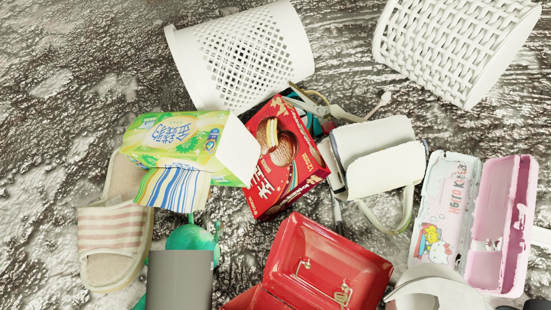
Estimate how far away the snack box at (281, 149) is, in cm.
62.9
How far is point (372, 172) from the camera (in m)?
0.557
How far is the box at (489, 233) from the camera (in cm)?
56.3
